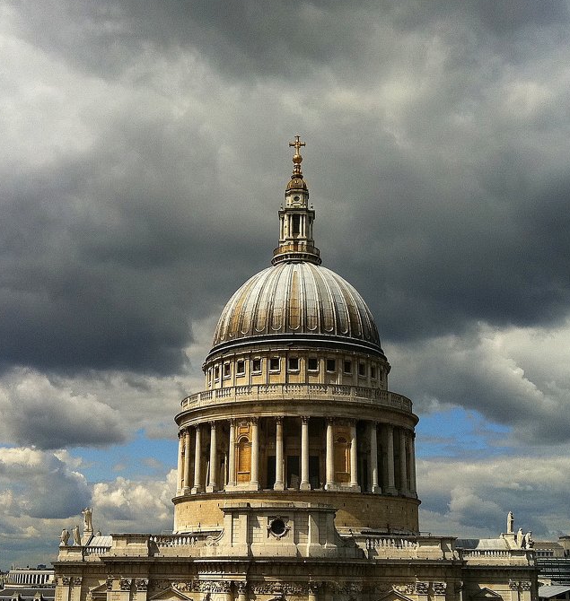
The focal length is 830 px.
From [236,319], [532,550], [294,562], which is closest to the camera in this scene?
[294,562]

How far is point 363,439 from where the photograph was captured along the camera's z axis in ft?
237

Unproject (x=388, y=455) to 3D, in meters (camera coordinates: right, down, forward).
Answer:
(9.09, 13.66, 72.54)

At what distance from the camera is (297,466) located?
231ft

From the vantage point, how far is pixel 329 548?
5687 cm

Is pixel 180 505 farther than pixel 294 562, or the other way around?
pixel 180 505

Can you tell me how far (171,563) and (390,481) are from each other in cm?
2117

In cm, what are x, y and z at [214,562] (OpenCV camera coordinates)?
(-483, 1813, 5693)

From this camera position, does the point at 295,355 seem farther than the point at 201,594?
Yes

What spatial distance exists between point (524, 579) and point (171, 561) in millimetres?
27710

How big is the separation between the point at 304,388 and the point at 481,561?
2012 cm

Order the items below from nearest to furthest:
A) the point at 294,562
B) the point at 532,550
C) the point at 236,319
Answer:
the point at 294,562 → the point at 532,550 → the point at 236,319

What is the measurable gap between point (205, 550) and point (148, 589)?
17.6 feet

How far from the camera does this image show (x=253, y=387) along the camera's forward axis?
72119mm

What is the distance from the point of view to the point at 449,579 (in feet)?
199

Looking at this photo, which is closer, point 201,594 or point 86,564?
point 201,594

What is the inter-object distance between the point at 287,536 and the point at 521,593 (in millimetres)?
20952

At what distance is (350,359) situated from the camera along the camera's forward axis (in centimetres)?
7591

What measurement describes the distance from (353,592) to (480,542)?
64.7 ft

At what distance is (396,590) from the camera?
59.9 m

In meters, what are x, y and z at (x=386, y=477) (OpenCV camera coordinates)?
(8.92, 15.61, 72.38)

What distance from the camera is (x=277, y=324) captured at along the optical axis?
3002 inches

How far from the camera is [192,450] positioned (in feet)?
250
